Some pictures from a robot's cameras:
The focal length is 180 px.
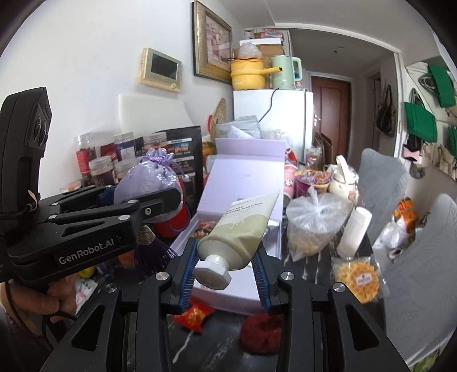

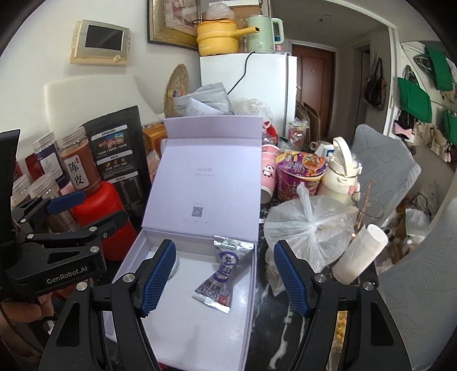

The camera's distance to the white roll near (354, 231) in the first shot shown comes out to thirty-one centimetres.
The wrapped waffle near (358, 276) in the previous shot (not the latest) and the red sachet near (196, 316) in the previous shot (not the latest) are thirty centimetres apart.
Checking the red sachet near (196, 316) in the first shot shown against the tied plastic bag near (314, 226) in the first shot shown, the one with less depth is the red sachet.
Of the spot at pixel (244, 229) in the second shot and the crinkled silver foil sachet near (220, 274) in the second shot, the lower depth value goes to the crinkled silver foil sachet near (220, 274) in the second shot.
